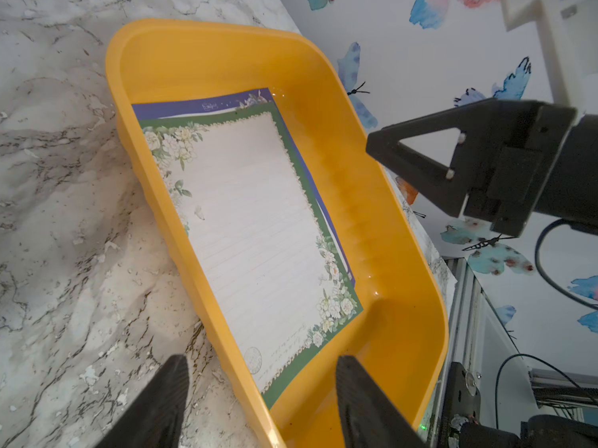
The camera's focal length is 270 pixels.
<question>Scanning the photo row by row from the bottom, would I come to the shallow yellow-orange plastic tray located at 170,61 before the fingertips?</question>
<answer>No.</answer>
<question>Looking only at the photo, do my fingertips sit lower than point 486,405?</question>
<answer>No.</answer>
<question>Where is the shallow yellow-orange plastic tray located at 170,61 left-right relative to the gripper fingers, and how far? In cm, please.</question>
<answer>Something like 7.0 cm to the left.</answer>
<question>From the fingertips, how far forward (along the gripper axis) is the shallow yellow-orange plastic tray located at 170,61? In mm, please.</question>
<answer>The shallow yellow-orange plastic tray located at 170,61: 174 mm.</answer>
